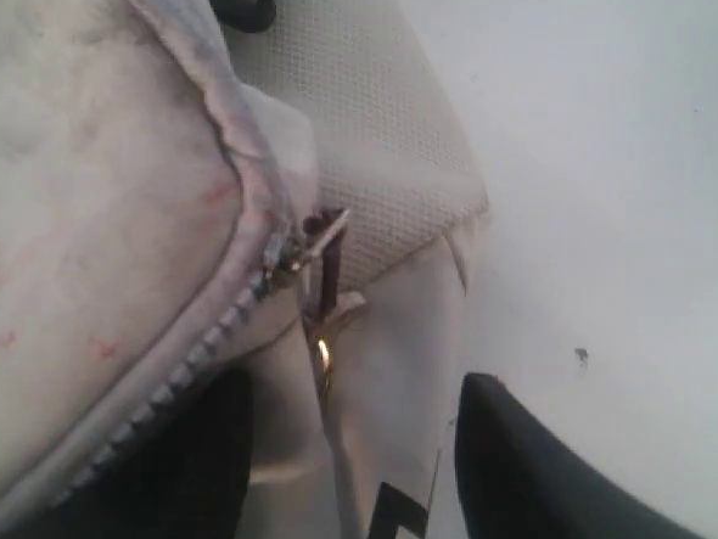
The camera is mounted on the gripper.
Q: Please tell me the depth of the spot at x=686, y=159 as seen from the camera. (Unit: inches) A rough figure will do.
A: Approximately 9 inches.
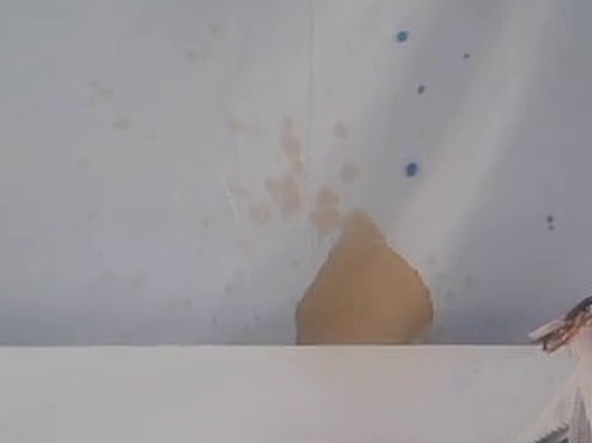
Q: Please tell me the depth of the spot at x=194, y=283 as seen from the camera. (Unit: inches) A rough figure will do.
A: Approximately 32 inches.
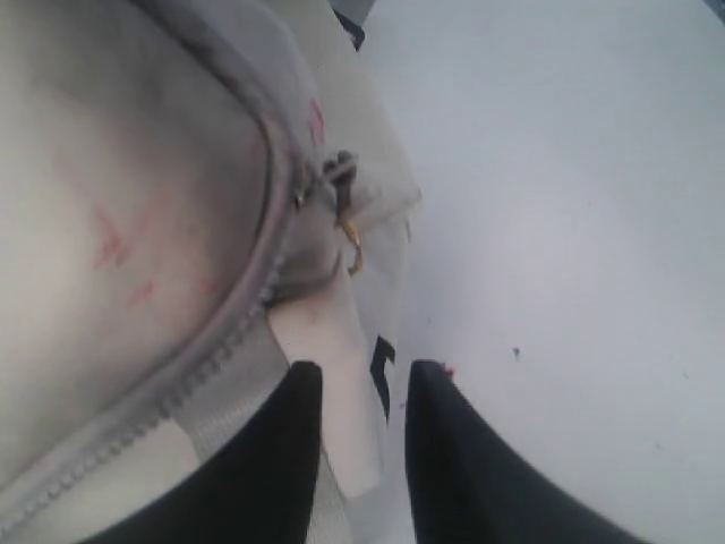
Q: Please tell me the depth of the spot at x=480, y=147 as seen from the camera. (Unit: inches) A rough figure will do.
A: Approximately 13 inches.
